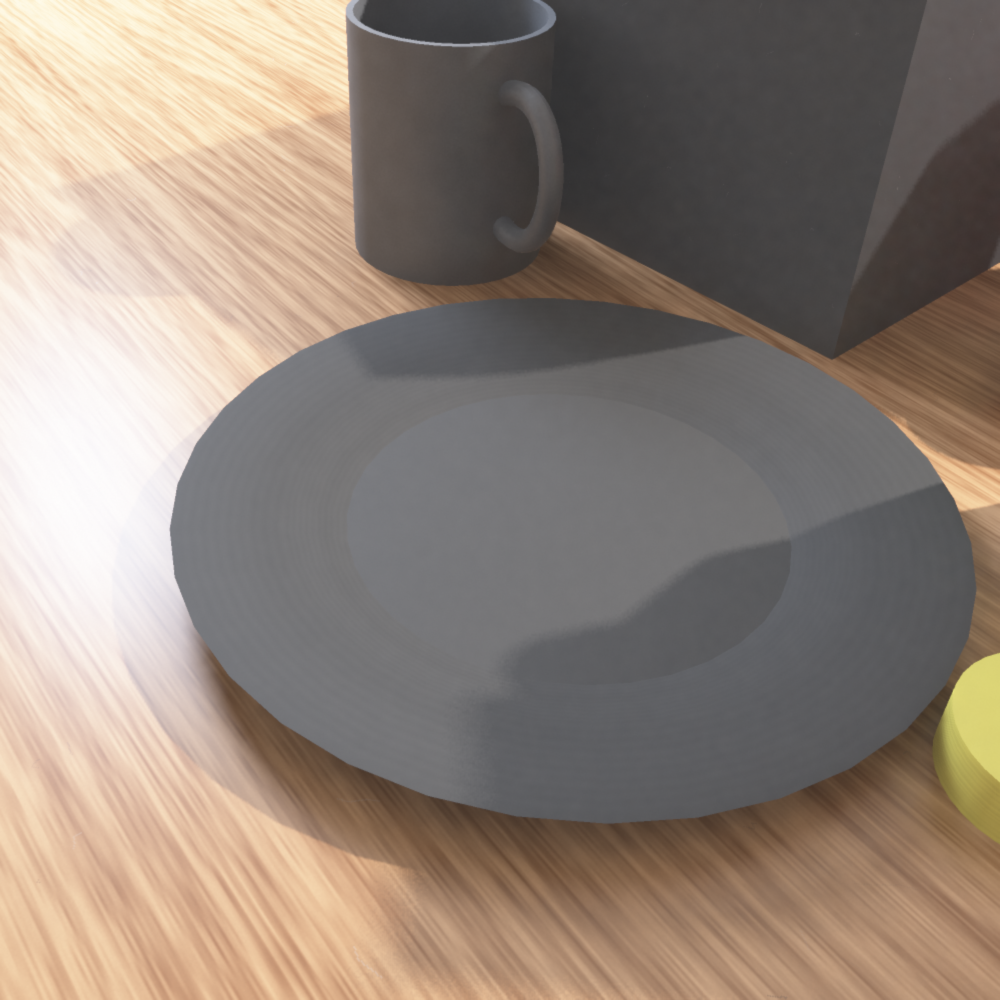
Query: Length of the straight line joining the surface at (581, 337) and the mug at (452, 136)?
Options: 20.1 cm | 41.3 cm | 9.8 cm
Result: 9.8 cm
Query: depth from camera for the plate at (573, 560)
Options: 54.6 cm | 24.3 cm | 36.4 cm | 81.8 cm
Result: 36.4 cm
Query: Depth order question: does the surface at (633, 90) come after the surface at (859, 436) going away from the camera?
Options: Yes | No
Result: Yes
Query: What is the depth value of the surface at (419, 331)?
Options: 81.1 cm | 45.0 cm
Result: 45.0 cm
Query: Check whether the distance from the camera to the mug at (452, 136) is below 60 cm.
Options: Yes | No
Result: Yes
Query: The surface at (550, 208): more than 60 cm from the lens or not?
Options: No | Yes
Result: No
